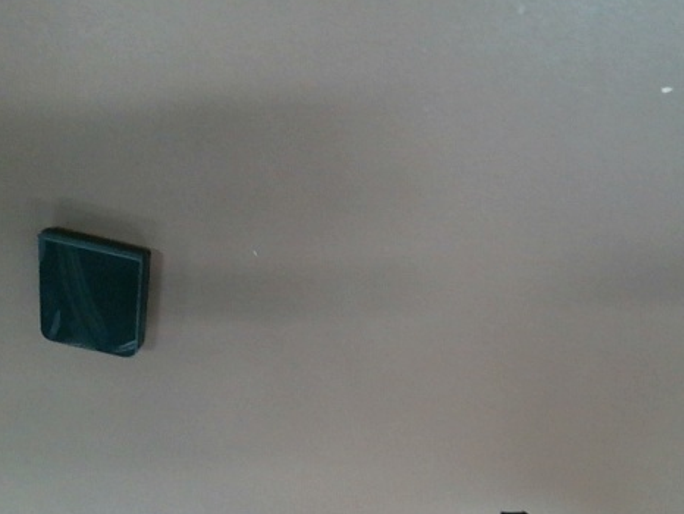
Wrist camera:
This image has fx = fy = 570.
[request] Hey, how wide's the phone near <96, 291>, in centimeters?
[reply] 7.7 cm
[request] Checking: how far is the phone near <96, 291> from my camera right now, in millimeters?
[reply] 394 mm
